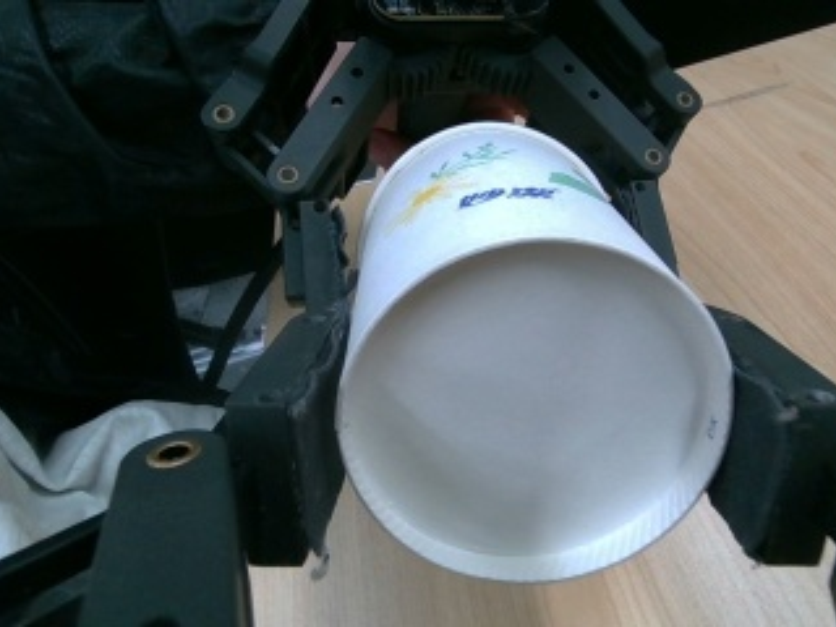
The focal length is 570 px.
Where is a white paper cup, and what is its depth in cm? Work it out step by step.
Location: (539, 380)
Endpoints: (358, 492), (648, 248)
Size in the image = sqrt((648 - 358)^2 + (492 - 248)^2) = 379 px
True size: about 5.0 cm
Depth = focal length * true size / size in the image = 570 * 5.0 / 379 = 7.5 cm
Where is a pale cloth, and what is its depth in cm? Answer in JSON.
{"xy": [1, 497], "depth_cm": 22.1}
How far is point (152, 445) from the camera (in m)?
0.07
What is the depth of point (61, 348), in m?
0.32
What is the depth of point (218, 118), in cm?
13.7
